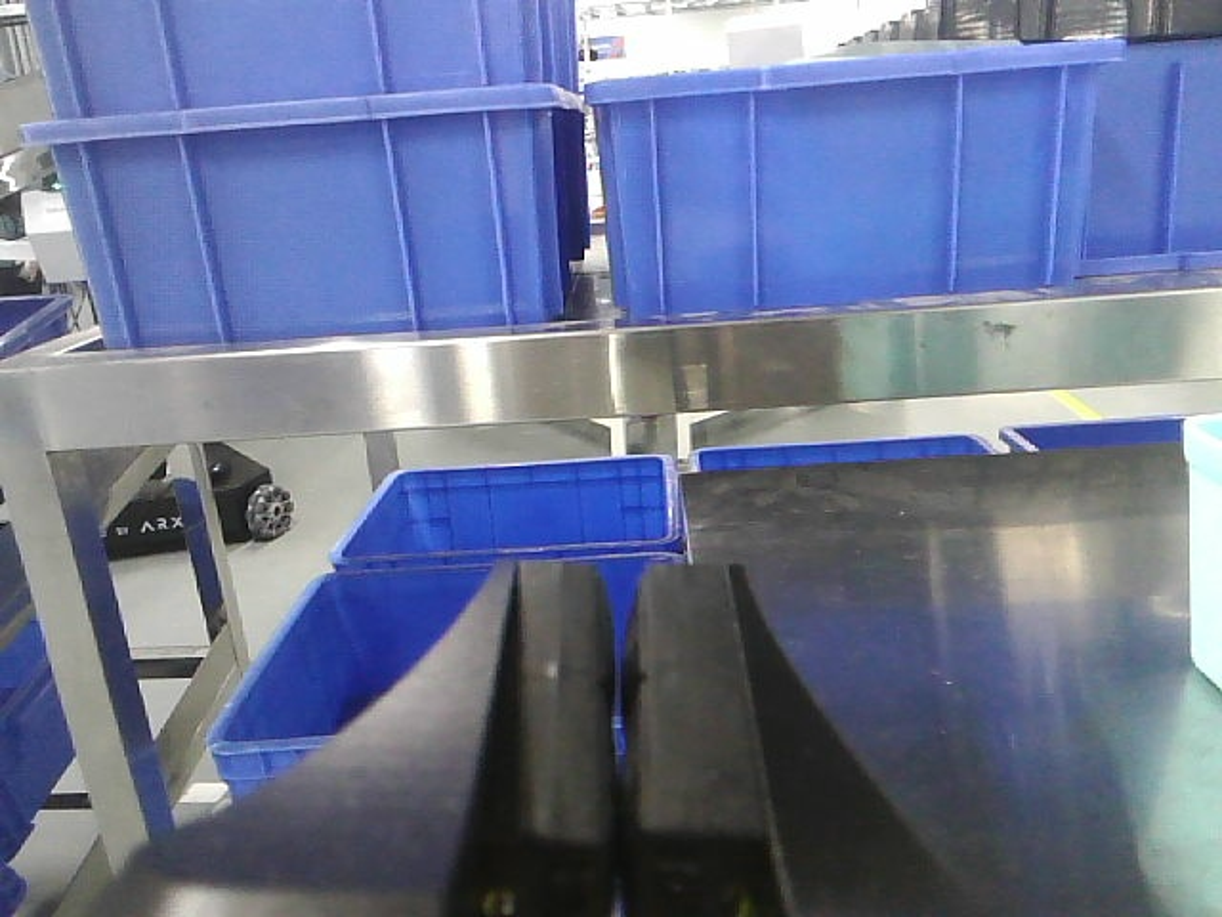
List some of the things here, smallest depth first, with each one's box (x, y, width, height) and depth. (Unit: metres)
- stainless steel table: [684, 447, 538, 470]; 0.405 m
- blue plastic bin: [27, 0, 550, 118]; 0.601 m
- stainless steel table: [0, 273, 1222, 604]; 0.615 m
- blue plastic bin: [27, 84, 553, 264]; 0.624 m
- blue plastic bin: [586, 42, 539, 281]; 0.629 m
- blue plastic bin: [1083, 38, 139, 237]; 0.730 m
- blue plastic bin: [208, 556, 474, 243]; 1.067 m
- blue plastic bin: [332, 457, 353, 112]; 1.398 m

